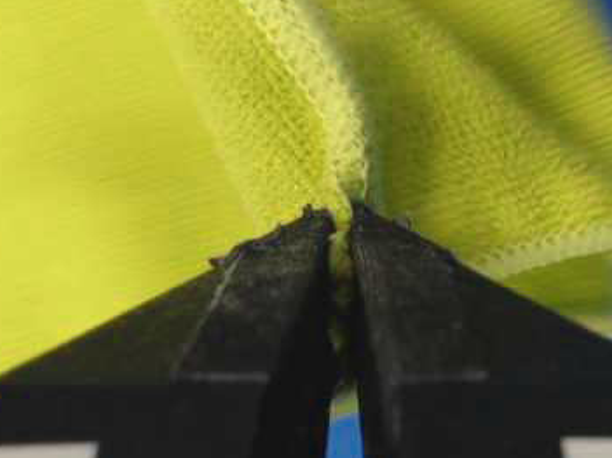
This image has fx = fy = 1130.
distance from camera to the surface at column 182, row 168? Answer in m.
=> Roughly 0.222 m from the viewpoint.
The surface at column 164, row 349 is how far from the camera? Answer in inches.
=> It's 3.8 in away.
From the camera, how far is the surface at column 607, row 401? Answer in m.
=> Its depth is about 0.083 m.
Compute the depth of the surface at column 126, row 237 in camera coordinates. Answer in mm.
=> Looks like 220 mm.
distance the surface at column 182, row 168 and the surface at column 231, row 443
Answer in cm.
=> About 14.5 cm.
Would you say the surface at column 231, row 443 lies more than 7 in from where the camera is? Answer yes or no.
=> No.
